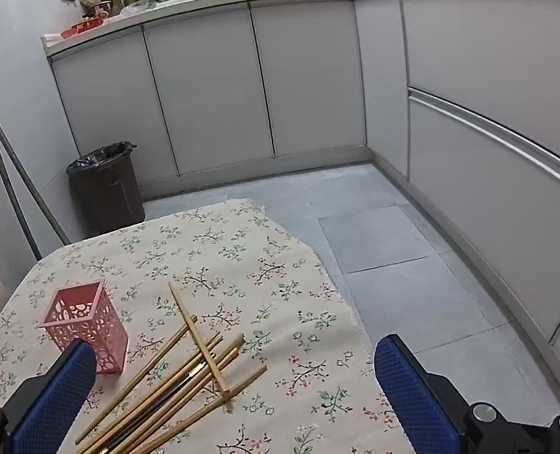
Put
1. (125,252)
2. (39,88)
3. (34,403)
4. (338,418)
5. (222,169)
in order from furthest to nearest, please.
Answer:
(222,169) > (39,88) > (125,252) > (338,418) > (34,403)

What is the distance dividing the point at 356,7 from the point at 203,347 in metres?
1.31

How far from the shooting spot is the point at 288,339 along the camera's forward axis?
409 mm

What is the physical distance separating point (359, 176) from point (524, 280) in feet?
2.93

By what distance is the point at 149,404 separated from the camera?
34.1cm

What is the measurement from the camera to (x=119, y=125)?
1.26 meters

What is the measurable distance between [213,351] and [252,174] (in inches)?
44.74

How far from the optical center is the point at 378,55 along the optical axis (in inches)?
43.80

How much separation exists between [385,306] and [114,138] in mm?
1191

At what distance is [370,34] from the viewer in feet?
3.64

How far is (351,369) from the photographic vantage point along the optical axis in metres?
0.37

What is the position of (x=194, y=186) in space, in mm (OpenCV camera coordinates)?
(-367, -177, 1461)

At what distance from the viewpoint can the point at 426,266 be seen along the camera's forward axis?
90.3 centimetres

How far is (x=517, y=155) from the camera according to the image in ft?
1.90

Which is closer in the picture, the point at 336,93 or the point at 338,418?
the point at 338,418

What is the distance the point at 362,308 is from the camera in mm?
809

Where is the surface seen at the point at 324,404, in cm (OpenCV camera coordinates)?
(5.2, 18.7, 33.4)

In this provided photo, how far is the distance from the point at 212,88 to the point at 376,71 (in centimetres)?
62.9

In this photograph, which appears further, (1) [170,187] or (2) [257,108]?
(1) [170,187]

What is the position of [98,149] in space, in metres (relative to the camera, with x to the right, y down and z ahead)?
(-0.732, -0.330, 1.263)

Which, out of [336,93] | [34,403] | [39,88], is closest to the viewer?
[34,403]

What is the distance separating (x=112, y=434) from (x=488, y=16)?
938 mm

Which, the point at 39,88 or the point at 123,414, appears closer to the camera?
the point at 123,414
